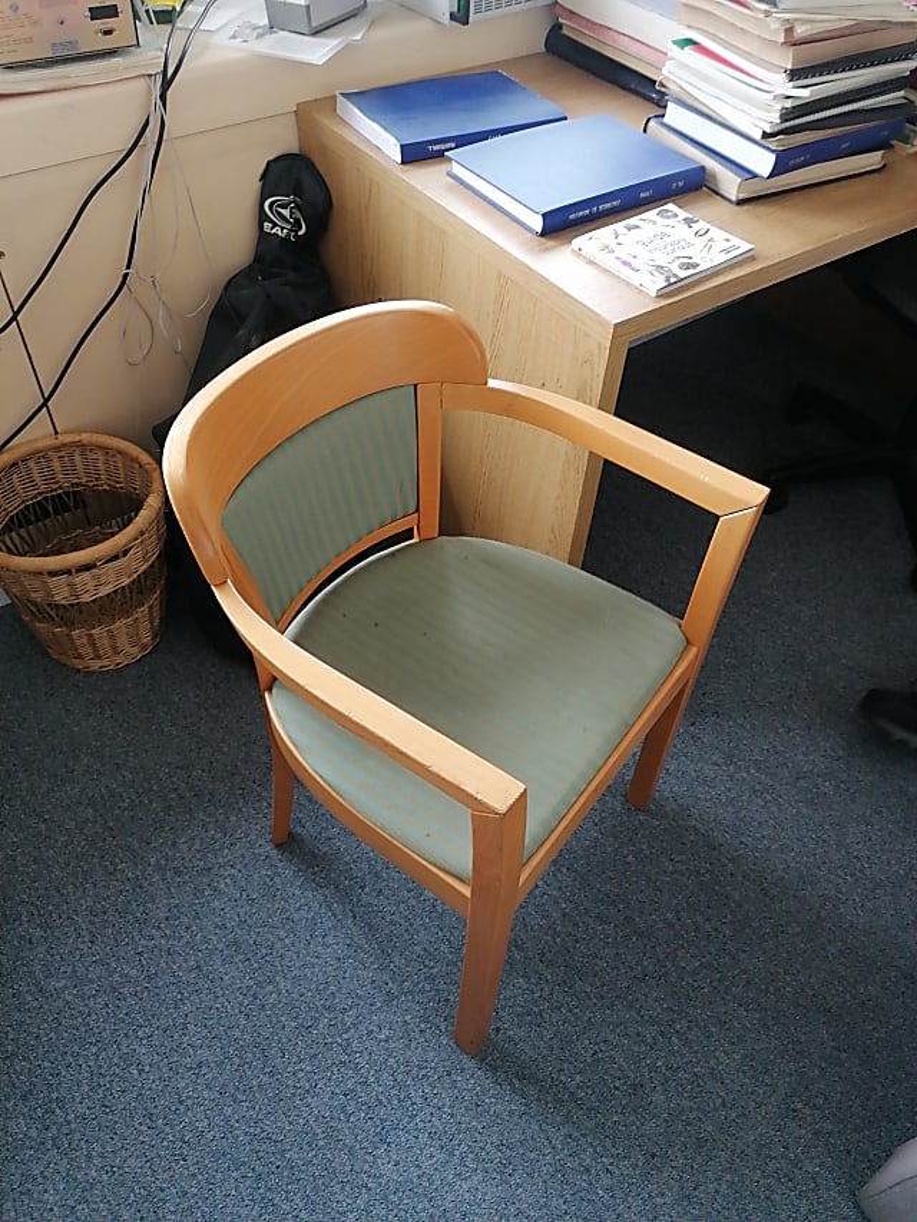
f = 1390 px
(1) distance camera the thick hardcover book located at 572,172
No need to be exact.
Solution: About 1.7 metres
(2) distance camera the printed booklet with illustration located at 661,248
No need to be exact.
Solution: About 1.7 metres
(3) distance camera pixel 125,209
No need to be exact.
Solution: About 1.9 metres
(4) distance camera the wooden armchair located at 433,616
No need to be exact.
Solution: About 1.7 metres
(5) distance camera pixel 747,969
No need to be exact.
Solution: About 1.8 metres
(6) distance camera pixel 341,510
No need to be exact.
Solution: About 1.6 metres
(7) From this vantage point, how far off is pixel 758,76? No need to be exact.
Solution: About 1.7 metres
